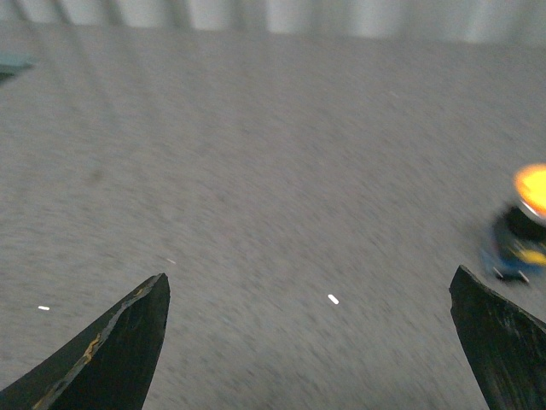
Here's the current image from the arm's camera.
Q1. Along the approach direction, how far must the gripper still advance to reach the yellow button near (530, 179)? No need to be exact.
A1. About 11 centimetres along the axis.

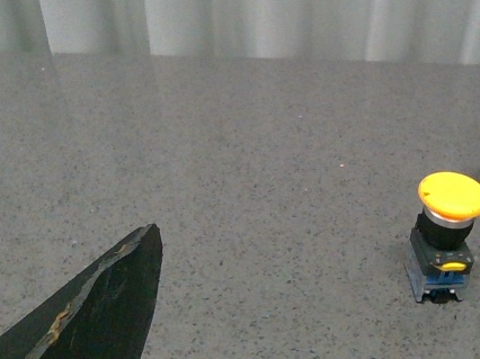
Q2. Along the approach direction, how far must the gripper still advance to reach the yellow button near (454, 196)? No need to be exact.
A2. About 12 centimetres along the axis.

